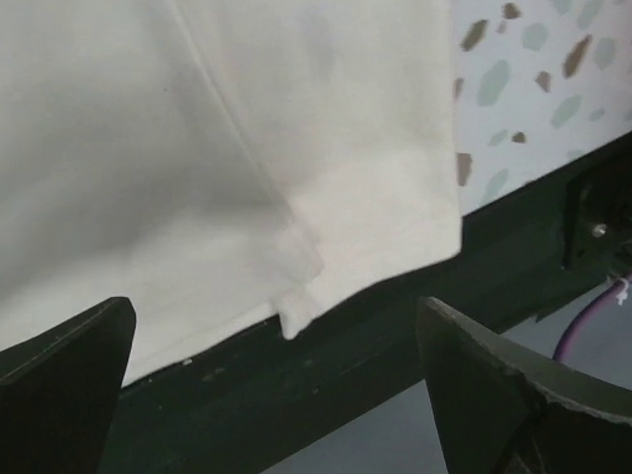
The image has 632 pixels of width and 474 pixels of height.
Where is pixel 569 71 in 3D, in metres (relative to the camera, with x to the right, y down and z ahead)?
(0.121, -0.079, 0.233)

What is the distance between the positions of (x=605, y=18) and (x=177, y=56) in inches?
7.79

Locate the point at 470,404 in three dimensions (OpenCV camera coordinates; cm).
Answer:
(3.3, 3.6, 10.5)

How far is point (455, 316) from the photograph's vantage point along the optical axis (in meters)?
0.123

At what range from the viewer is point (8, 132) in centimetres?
13.6

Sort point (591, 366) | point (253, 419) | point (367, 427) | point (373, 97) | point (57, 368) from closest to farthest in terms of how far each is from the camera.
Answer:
point (57, 368) < point (373, 97) < point (253, 419) < point (367, 427) < point (591, 366)

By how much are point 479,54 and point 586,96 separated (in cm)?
8.5

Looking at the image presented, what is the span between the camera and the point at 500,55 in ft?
0.681

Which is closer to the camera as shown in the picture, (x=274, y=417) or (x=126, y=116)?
(x=126, y=116)

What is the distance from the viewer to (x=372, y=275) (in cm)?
23.9

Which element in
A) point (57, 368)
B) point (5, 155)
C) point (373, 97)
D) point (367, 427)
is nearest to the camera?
point (57, 368)

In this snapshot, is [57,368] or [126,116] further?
[126,116]

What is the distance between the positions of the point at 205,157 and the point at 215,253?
0.042 metres

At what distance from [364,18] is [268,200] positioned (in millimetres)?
75

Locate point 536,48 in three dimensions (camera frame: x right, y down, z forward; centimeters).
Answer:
(9.7, -8.4, 21.5)

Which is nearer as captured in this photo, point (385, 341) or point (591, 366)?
point (385, 341)

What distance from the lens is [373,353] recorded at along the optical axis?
275 mm

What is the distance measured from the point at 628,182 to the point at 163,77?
10.80 inches

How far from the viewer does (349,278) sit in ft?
0.774

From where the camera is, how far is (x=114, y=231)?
0.553 ft

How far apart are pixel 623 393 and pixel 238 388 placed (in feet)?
0.623

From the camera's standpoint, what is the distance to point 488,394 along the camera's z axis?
9.6 centimetres

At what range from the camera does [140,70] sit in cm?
14.4
